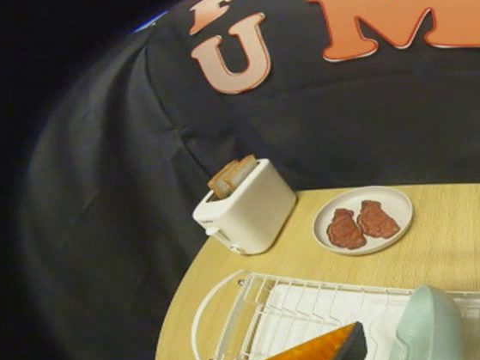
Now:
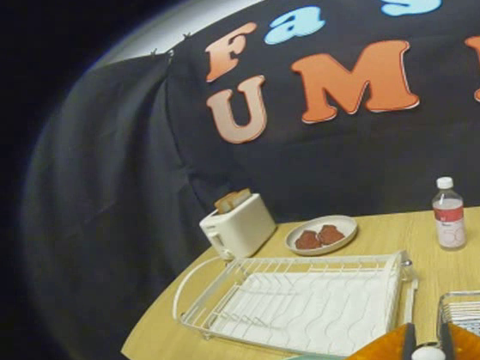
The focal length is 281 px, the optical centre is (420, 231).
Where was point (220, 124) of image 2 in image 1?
[210, 73]
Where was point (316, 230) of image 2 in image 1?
[353, 210]
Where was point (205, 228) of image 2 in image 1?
[202, 222]
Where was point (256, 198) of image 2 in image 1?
[264, 166]
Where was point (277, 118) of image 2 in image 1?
[285, 58]
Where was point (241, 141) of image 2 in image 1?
[240, 90]
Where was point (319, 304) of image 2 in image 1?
[382, 347]
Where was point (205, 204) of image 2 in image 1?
[206, 170]
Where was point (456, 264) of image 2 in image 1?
out of view
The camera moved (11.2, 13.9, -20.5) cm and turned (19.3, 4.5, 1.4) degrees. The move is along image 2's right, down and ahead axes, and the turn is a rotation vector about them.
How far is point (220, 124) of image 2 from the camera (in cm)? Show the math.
In image 1: (210, 73)
Lens distortion: too large to triangulate
Estimated depth ≈ 70.5 cm
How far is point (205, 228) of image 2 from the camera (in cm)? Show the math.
In image 1: (202, 222)
Lens distortion: too large to triangulate
Estimated depth ≈ 57.4 cm
